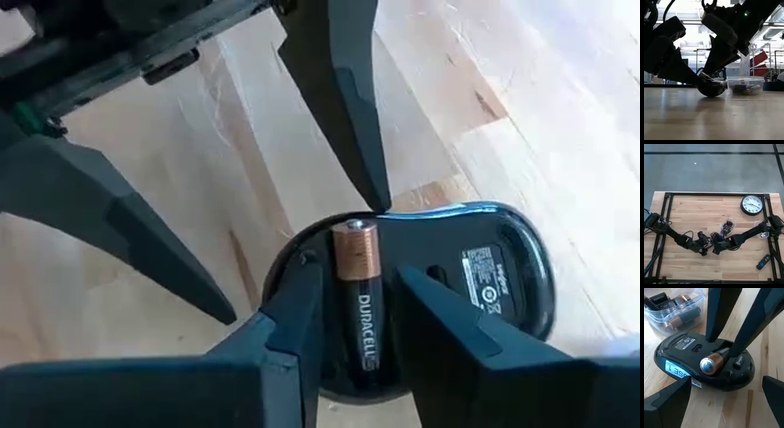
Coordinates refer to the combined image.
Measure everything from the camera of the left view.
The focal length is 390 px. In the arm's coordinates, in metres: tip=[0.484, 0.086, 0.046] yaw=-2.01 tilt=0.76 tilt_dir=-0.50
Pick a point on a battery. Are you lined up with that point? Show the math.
Battery: pixel (358, 302)
Spot straight below the gripper: (362, 285)
Error right in the picture ≈ -0.001 m
Error up in the picture ≈ -0.005 m
Picture right, in the arm's axes = (cos(yaw), sin(yaw)) = (cos(-2.01), sin(-2.01)) = (-0.425, -0.905)
Picture up, in the arm's axes = (-sin(yaw), cos(yaw)) = (0.905, -0.425)
Move = error right * picture right + error up * picture up = -0.001 * (-0.425, -0.905) + (-0.005) * (0.905, -0.425) = (-0.004, 0.003) m
New position = tip + move = (0.484, 0.086) + (-0.004, 0.003) = (0.480, 0.089) m
Length of the move = sqrt((-0.004)^2 + 0.003^2) = 0.005 m
Lined up (within 0.02 m)? 0.005 < 0.02, so yes
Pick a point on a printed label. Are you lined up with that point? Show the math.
Printed label: pixel (480, 273)
Spot straight below the gripper: (362, 285)
Error right in the picture ≈ 0.041 m
Error up in the picture ≈ 0.006 m
Picture right, in the arm's axes = (cos(yaw), sin(yaw)) = (cos(-2.01), sin(-2.01)) = (-0.425, -0.905)
Picture up, in the arm's axes = (-sin(yaw), cos(yaw)) = (0.905, -0.425)
Move = error right * picture right + error up * picture up = 0.041 * (-0.425, -0.905) + 0.006 * (0.905, -0.425) = (-0.012, -0.040) m
New position = tip + move = (0.484, 0.086) + (-0.012, -0.040) = (0.472, 0.046) m
Length of the move = sqrt((-0.012)^2 + (-0.040)^2) = 0.042 m
Lined up (within 0.02 m)? 0.042 >= 0.02, so no
